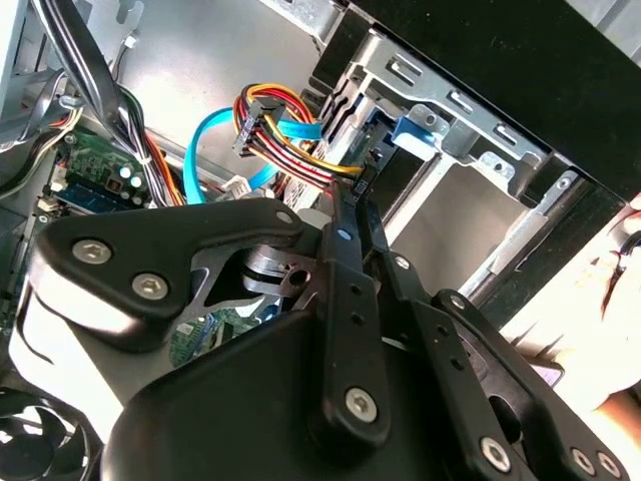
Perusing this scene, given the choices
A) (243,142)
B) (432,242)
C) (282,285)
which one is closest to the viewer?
(282,285)

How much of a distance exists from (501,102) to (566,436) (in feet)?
0.332

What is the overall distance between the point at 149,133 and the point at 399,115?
0.220 meters

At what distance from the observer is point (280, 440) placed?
61mm

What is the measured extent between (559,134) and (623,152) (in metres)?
0.027

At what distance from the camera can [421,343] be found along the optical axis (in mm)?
89

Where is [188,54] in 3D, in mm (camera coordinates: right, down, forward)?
(-92, -130, 278)

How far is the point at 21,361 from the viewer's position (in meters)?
0.081

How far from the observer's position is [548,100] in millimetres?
133

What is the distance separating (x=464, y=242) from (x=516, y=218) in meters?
0.044

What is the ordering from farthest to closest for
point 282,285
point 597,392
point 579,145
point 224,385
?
point 597,392 → point 579,145 → point 282,285 → point 224,385

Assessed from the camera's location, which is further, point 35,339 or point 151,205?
point 151,205

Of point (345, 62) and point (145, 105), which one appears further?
point (145, 105)

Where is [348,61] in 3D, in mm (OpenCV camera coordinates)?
(9, -57, 128)

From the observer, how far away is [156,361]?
2.79 inches

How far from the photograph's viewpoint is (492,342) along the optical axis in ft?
0.342

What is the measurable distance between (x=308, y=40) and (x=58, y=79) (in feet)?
0.521

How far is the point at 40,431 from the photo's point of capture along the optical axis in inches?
12.55

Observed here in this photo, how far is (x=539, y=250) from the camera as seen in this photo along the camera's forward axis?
160 millimetres

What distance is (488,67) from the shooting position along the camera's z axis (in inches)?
5.01

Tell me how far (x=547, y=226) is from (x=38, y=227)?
1.146 feet

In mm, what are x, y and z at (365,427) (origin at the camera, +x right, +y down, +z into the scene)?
(7, 30, 62)

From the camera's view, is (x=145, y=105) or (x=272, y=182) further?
(x=145, y=105)
